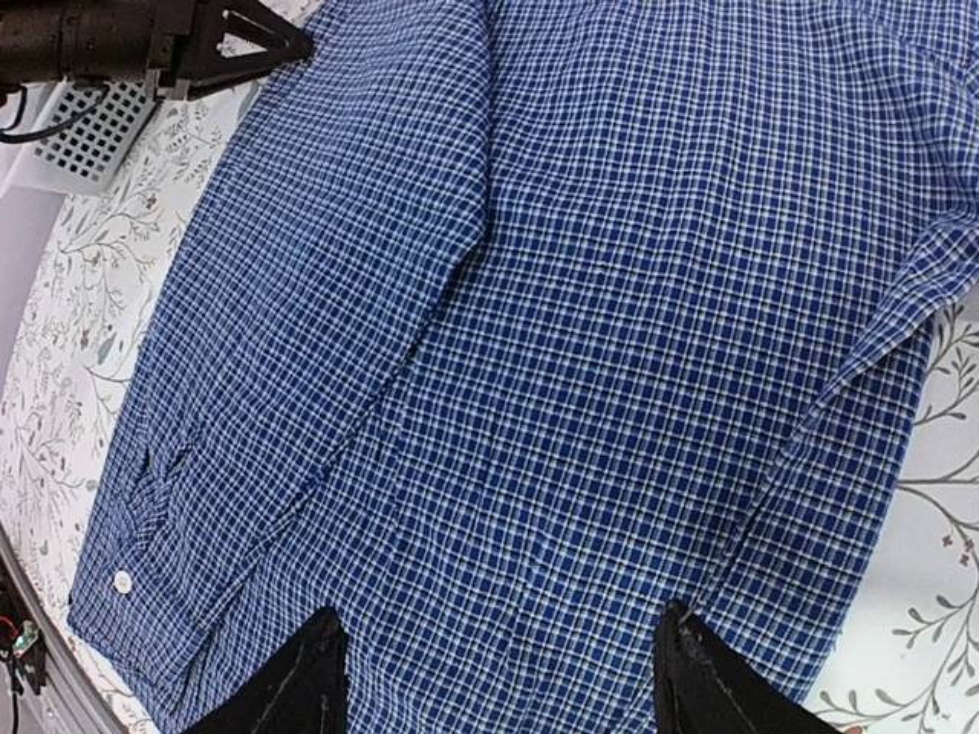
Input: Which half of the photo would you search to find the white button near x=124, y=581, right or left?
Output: left
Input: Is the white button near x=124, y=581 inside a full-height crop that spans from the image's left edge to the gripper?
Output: yes
